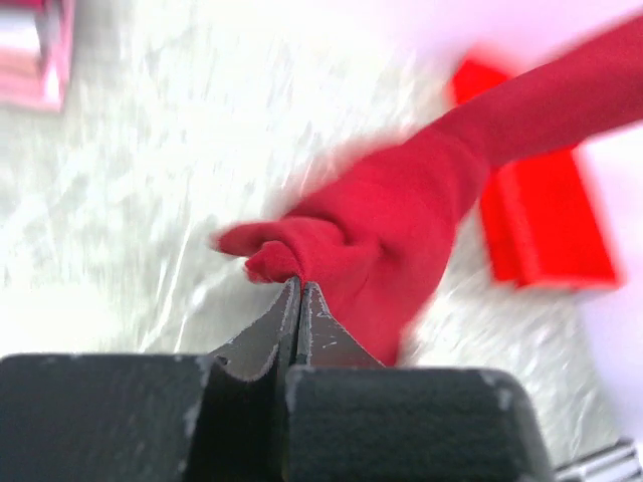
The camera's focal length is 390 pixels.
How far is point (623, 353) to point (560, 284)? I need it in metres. 0.243
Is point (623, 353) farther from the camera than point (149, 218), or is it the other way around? point (623, 353)
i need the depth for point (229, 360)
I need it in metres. 0.074
